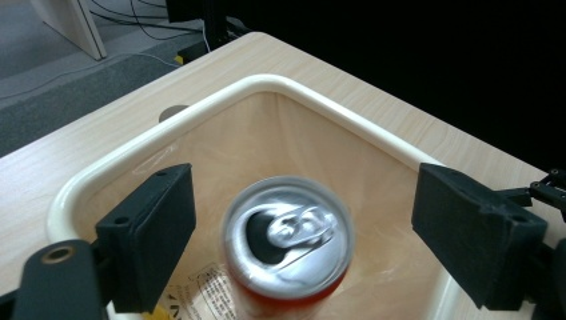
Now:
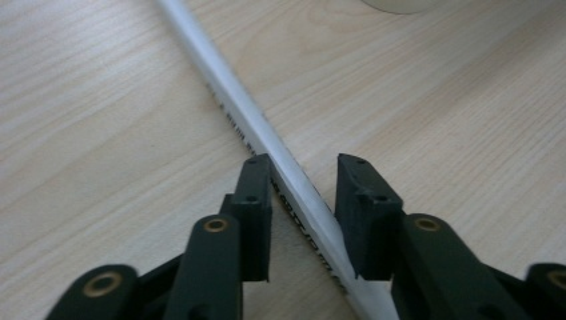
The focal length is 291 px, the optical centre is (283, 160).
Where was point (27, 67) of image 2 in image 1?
out of view
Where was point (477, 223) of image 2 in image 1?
out of view
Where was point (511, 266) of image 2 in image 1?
out of view
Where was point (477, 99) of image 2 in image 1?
out of view
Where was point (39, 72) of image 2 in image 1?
out of view
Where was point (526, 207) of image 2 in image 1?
out of view
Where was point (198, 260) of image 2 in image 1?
on the gripper
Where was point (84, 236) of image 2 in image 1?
out of view
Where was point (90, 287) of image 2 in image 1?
on the gripper
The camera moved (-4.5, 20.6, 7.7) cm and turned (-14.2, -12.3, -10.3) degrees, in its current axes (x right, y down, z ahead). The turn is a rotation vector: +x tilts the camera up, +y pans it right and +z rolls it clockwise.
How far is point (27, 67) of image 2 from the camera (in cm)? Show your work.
Match in image 1: out of view, so can't triangulate
Estimated depth ~ 13.8 cm
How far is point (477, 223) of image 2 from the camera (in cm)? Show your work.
Match in image 1: out of view, so can't triangulate
Estimated depth ~ 11.3 cm
